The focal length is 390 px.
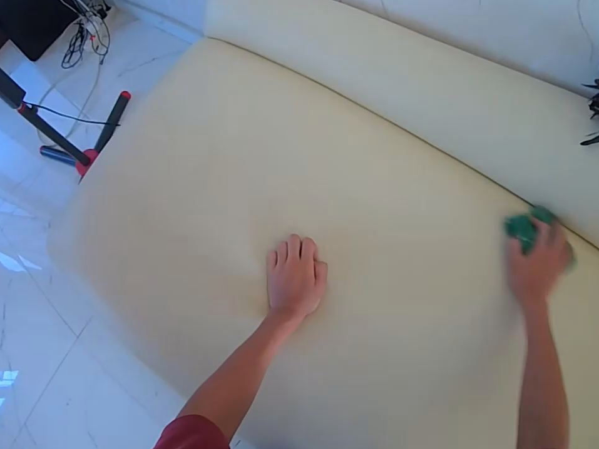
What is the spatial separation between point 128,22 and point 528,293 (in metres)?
1.627

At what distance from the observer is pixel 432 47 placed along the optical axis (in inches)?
25.80

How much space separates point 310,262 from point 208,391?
0.264 metres

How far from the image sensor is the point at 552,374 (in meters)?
0.417

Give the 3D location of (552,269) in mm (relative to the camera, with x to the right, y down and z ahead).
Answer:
(416, 87, 535)

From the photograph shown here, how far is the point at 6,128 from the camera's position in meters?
1.387

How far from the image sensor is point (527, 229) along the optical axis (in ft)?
1.849

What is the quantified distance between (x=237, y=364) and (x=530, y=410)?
15.41 inches

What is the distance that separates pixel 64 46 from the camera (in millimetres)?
1333

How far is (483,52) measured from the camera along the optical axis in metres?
0.602

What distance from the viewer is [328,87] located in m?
0.740

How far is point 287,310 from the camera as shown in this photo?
1.939 feet

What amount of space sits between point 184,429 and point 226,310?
348mm

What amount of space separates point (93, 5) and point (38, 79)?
42.4cm

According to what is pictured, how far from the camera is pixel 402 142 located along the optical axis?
26.97 inches

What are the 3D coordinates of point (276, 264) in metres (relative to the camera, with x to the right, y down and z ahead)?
(-0.038, 0.064, 0.621)

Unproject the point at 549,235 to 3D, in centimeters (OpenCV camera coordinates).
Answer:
(41.9, 3.0, 55.1)
